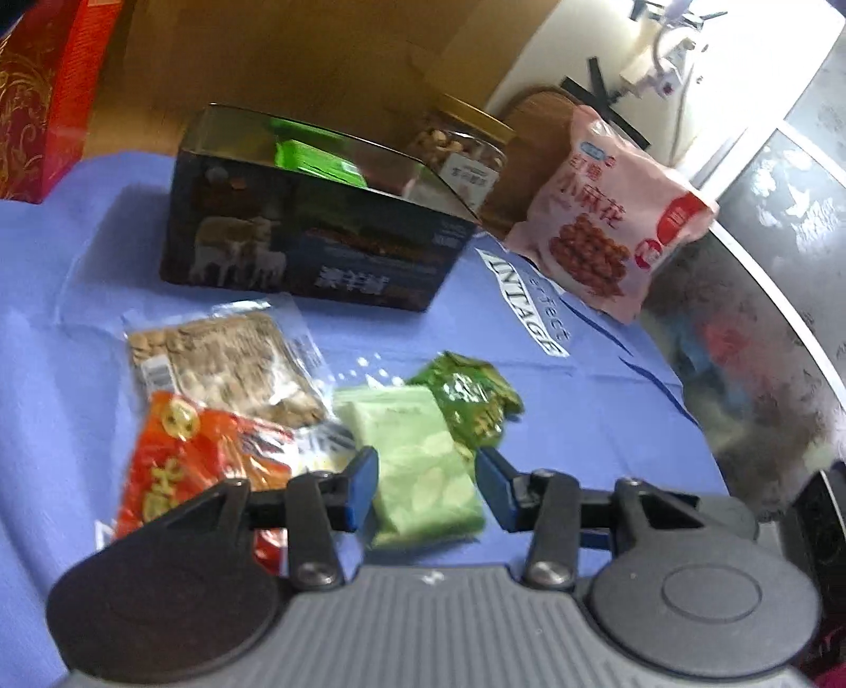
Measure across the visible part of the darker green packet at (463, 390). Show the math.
Physical size ≈ 6.8 cm
Edge pixels: (435, 357), (502, 436)
Apparent size = sqrt((502 - 435)^2 + (436 - 357)^2) = 104 px
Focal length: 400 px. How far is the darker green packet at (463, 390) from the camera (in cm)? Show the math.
Distance = focal length * physical size / apparent size = 400 * 6.8 / 104 = 26.2 cm
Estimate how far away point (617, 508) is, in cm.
8.1
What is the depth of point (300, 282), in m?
0.24
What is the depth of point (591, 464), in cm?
28.1
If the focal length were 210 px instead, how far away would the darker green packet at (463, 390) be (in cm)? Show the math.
Distance = focal length * physical size / apparent size = 210 * 6.8 / 104 = 13.7 cm
